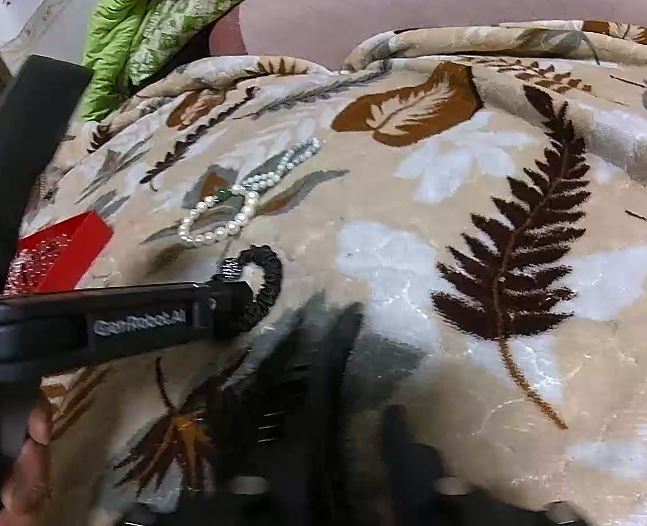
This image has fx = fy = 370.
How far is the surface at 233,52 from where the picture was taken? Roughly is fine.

53 centimetres

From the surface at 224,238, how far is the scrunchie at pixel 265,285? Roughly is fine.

7 centimetres

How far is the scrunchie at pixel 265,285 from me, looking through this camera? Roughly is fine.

19 centimetres

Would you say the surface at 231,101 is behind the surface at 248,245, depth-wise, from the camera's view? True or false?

true

